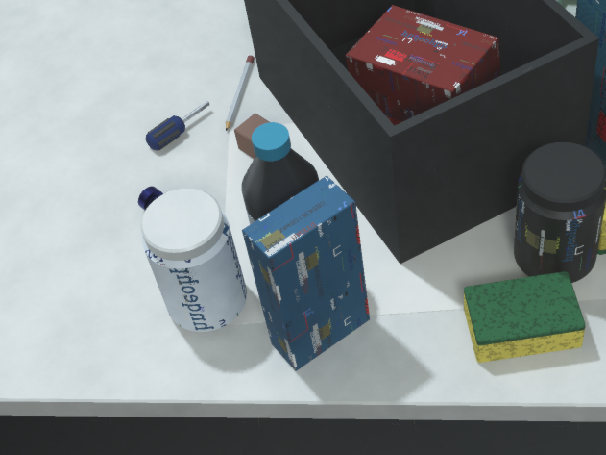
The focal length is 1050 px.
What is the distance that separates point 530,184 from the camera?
862mm

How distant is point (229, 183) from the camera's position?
41.74 inches

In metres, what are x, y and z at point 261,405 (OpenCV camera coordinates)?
(-0.035, 0.153, 0.903)

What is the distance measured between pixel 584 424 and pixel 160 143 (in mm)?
1082

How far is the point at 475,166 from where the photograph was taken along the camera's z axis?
924mm

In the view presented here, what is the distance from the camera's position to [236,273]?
0.921 meters

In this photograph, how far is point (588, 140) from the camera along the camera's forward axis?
39.58 inches

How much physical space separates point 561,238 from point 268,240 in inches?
10.01

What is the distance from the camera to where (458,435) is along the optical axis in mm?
1863

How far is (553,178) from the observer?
2.832 ft

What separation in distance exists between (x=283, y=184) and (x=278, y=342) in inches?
5.79

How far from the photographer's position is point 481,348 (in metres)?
0.879

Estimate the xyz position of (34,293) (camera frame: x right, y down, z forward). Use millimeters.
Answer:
(-258, 64, 1002)

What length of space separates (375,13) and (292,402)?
47.2 centimetres

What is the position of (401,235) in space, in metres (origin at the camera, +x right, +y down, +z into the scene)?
(0.088, 0.007, 0.942)

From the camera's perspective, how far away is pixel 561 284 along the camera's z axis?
89.8 cm

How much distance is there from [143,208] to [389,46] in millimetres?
287
